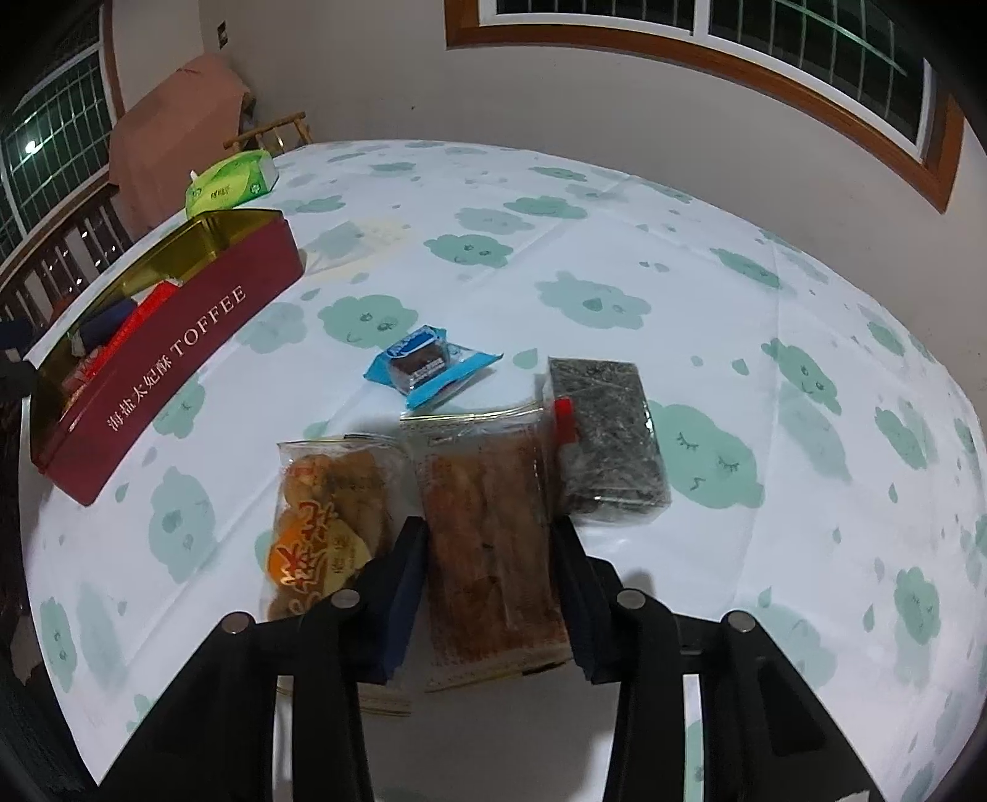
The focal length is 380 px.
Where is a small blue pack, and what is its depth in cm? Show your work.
Pixel: (423, 366)
Endpoints: (412, 332), (448, 390)
Size in pixels = sqrt((448 - 412)^2 + (390 - 332)^2) = 68 px
Physical size ≈ 2.9 cm
Depth = focal length * physical size / size in pixels = 380 * 2.9 / 68 = 16.2 cm
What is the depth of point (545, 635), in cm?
9.6
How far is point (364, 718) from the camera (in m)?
0.09
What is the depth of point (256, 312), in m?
0.21
